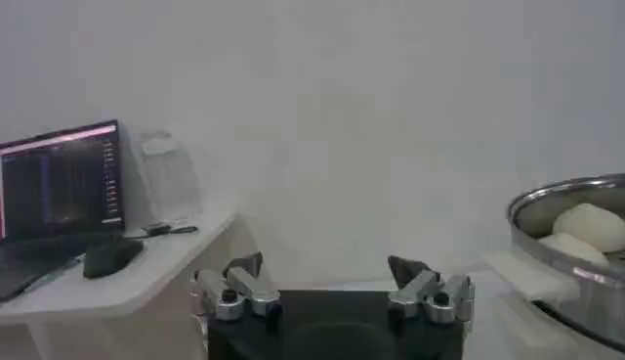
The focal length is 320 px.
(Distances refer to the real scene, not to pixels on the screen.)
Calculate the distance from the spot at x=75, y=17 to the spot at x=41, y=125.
about 276 mm

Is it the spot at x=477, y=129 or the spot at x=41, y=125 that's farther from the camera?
the spot at x=41, y=125

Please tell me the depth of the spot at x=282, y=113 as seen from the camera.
about 682 mm

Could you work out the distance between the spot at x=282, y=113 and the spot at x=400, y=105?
about 242 mm

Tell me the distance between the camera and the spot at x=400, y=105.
about 641 mm

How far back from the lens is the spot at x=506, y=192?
about 649 mm

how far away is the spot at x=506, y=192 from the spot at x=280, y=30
about 560 mm

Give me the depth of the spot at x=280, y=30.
about 646 mm

